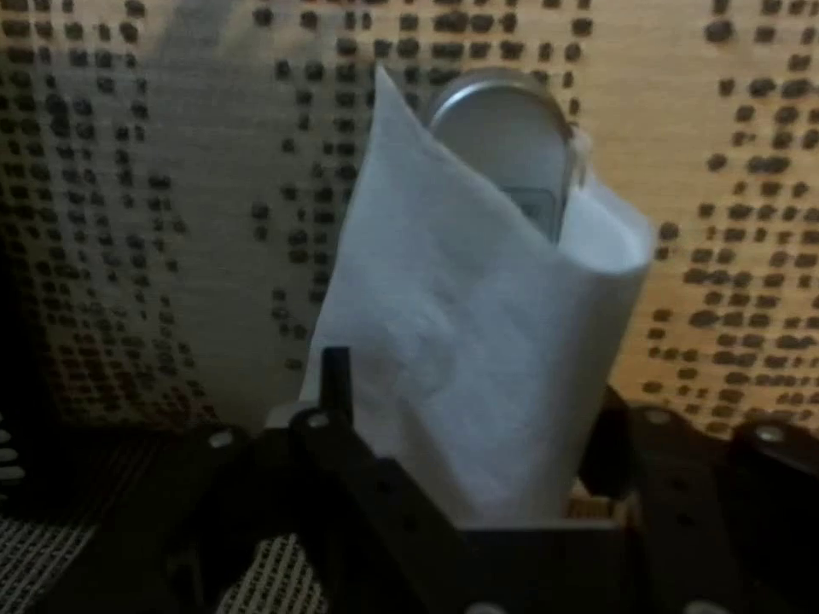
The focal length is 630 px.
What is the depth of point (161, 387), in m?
0.24
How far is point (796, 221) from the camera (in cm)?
17.9
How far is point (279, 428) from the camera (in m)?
0.13
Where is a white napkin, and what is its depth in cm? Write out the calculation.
Location: (475, 312)
Opposite edges: (334, 268), (611, 362)
Apparent span = √((611 - 334)² + (362 - 268)²) = 293 px
Physical span ≈ 6.9 cm
Distance = focal length · physical span / apparent span = 630 · 6.9 / 293 = 14.8 cm
